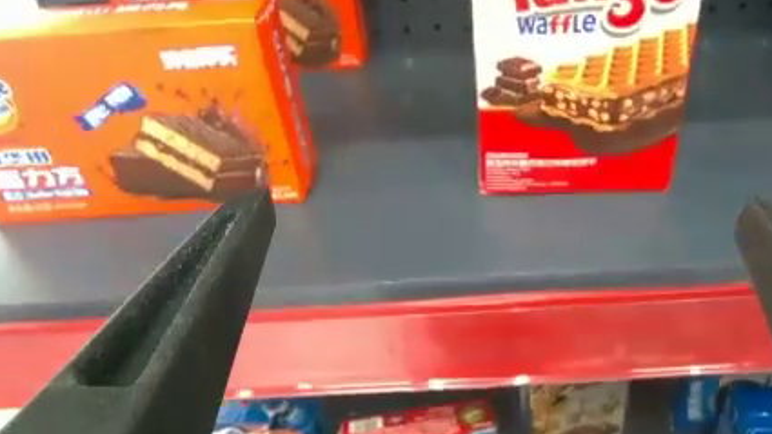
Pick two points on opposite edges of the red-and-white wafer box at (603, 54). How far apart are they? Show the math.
Physical size ≈ 9.7 cm
Endpoints: (475, 54), (691, 54)
Size in pixels = 691 - 475 = 216 px
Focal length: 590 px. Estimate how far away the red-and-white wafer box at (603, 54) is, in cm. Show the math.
Distance = focal length × physical size / size in pixels = 590 × 9.7 / 216 = 26.5 cm
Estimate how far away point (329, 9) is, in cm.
44.1
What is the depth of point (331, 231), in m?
0.304
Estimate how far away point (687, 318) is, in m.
0.259
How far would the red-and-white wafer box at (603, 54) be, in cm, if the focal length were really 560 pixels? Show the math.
Distance = focal length × physical size / size in pixels = 560 × 9.7 / 216 = 25.1 cm
